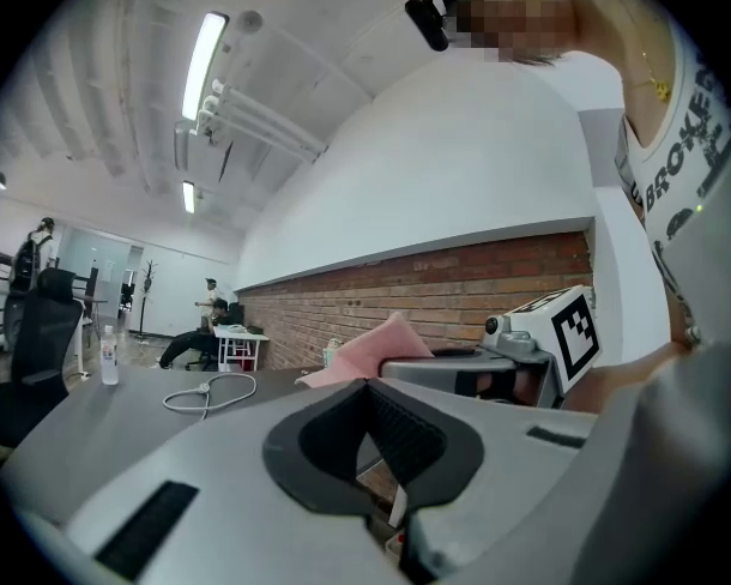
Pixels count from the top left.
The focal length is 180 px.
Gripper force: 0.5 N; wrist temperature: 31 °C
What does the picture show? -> A wide-angle view from a gripper over a grey table in an office, with a pink cloth, a white cable, a bottle, a person close by on the right and others in the background.
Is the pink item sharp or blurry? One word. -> Sharp
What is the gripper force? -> 0.5 N
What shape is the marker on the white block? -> The marker is square.
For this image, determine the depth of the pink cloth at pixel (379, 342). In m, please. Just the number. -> 0.14
